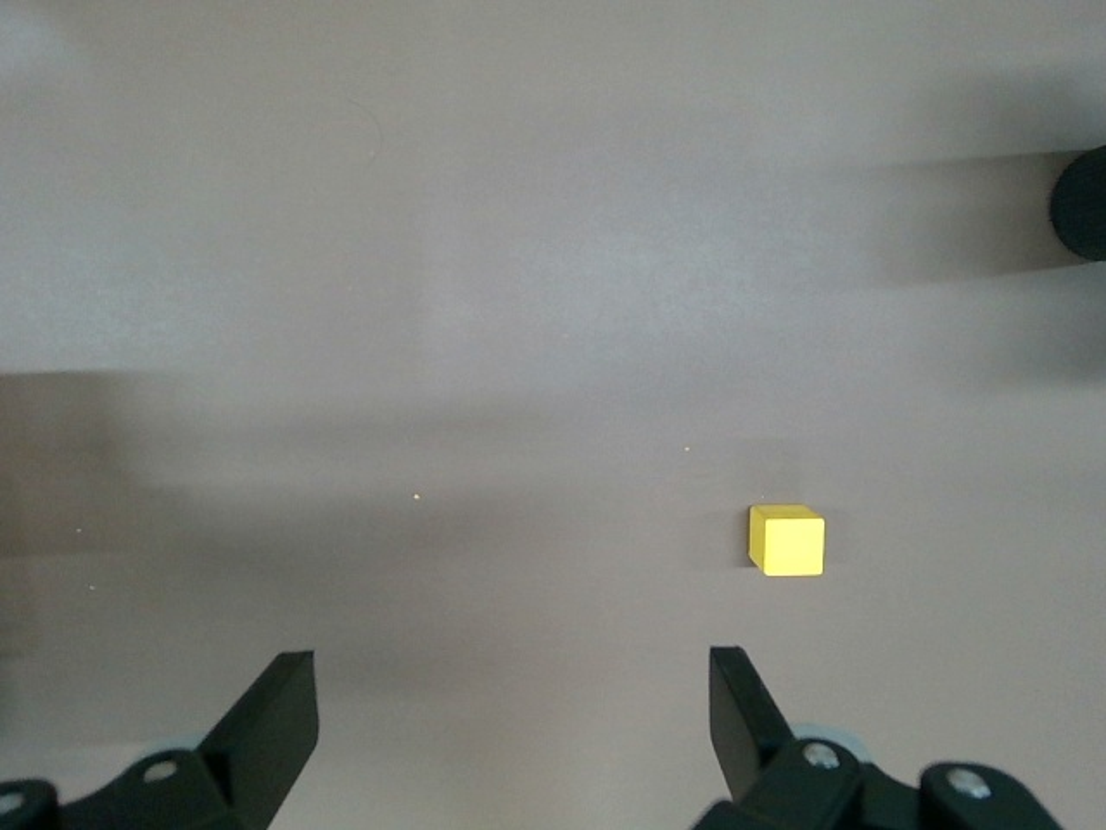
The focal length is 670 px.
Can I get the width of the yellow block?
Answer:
Approximately 0.060 m.
